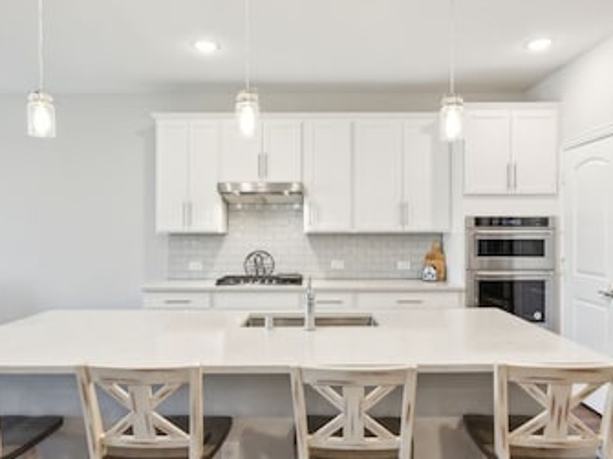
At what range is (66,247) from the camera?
209 inches

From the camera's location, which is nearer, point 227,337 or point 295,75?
point 227,337

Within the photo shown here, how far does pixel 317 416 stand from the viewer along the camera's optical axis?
7.38 feet

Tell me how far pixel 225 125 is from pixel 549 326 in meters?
3.07

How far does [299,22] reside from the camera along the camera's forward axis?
3536 mm

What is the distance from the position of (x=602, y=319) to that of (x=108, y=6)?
367 cm

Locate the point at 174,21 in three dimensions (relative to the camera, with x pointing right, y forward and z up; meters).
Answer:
(-0.80, 3.52, 1.28)

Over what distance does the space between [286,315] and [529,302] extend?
2.33 meters

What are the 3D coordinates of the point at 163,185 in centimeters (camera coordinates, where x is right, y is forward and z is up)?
(-119, 480, 37)

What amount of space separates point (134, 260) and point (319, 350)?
352 cm

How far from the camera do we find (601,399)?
13.1ft

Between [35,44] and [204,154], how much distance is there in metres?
1.44

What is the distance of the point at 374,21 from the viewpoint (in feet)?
11.5

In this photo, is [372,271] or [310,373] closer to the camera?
[310,373]

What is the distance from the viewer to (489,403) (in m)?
2.28

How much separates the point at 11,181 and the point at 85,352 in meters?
3.83

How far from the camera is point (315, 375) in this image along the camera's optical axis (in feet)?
5.59

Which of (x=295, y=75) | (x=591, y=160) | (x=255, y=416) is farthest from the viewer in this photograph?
(x=295, y=75)

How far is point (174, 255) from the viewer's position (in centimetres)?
518

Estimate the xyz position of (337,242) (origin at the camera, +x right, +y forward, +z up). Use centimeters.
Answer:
(28, 513, -12)

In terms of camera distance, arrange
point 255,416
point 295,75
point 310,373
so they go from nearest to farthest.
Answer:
1. point 310,373
2. point 255,416
3. point 295,75

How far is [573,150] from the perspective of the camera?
4.23 m

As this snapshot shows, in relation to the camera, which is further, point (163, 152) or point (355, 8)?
point (163, 152)
